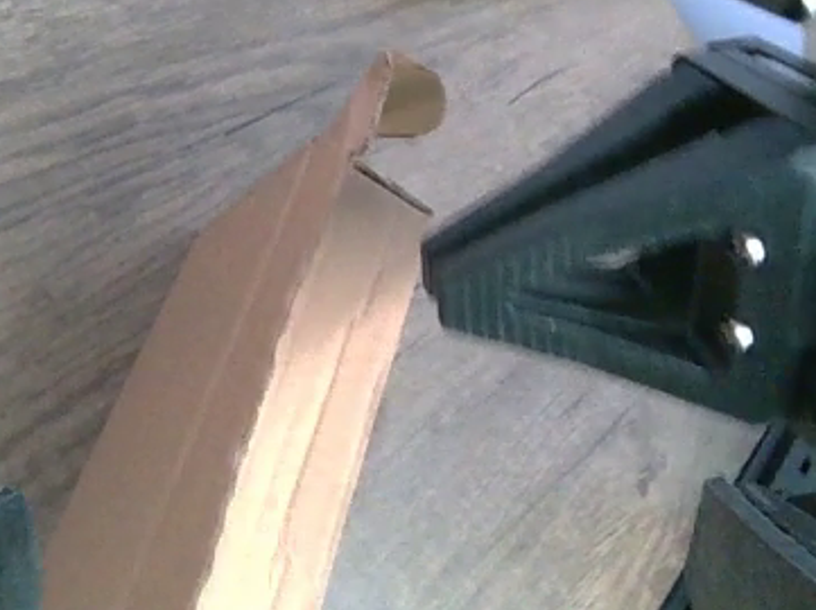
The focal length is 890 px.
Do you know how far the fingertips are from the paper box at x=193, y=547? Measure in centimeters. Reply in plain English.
Around 10.9 cm, I'd say.
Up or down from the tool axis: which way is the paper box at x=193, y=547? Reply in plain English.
The gripper should go down.
